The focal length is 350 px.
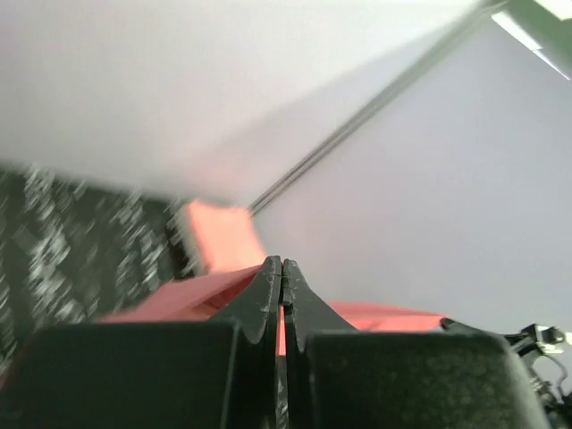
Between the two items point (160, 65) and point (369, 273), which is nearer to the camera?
point (160, 65)

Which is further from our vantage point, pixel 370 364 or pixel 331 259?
pixel 331 259

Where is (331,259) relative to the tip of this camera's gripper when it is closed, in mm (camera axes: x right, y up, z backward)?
(130, -103, -872)

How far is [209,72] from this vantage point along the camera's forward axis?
69.8 cm

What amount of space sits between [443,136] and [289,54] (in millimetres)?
453

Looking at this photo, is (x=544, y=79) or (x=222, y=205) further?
(x=222, y=205)

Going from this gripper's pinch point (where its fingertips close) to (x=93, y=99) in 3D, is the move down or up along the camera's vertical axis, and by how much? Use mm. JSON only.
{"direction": "up", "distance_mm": 240}

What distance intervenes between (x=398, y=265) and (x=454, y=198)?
0.723ft

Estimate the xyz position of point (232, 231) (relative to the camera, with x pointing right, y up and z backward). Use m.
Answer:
(-0.158, -0.039, -1.015)

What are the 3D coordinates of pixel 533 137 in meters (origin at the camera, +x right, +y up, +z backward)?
(0.568, 0.186, -0.795)

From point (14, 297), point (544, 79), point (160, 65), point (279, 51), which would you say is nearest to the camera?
point (14, 297)

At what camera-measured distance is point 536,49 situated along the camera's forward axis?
809 millimetres

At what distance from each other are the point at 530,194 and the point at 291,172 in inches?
25.40

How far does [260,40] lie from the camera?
684 mm

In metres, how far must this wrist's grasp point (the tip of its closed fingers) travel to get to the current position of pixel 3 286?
0.622

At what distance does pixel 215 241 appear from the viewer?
0.932m

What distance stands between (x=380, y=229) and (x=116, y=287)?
2.172 feet

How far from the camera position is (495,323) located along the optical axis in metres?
0.785

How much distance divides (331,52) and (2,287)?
0.776 metres

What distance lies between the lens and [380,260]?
3.099 feet

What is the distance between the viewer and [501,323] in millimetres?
778

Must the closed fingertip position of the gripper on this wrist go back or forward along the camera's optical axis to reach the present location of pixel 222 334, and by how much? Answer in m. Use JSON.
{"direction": "back", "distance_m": 0.113}

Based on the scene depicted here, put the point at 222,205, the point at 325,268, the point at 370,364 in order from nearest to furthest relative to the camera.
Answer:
1. the point at 370,364
2. the point at 325,268
3. the point at 222,205

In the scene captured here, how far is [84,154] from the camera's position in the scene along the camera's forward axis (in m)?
0.743

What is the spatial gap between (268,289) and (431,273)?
86.1 centimetres

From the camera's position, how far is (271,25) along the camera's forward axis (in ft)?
2.182

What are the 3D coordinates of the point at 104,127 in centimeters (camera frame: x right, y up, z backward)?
(-37.4, 18.5, -70.6)
